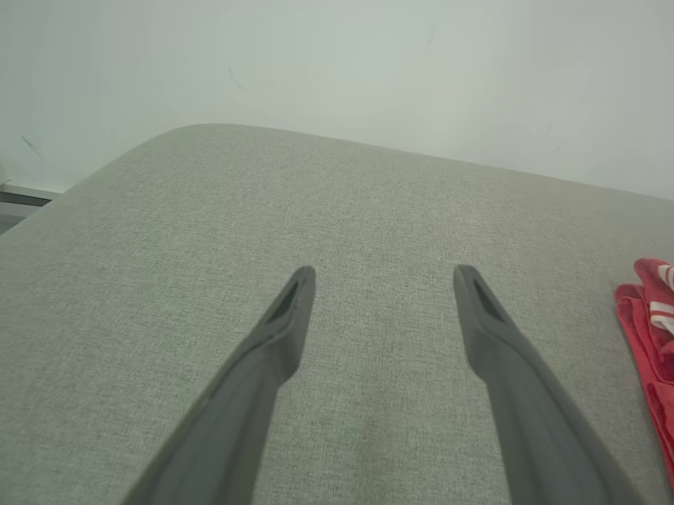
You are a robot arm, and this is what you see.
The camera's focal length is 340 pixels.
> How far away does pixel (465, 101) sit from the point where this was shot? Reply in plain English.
Roughly 0.555 meters.
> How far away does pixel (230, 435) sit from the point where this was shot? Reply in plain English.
Roughly 0.064 meters.
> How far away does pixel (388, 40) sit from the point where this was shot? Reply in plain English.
Roughly 0.528 meters.
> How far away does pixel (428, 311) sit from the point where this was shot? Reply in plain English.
Roughly 0.228 meters.
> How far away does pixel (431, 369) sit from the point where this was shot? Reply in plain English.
Roughly 0.199 meters.
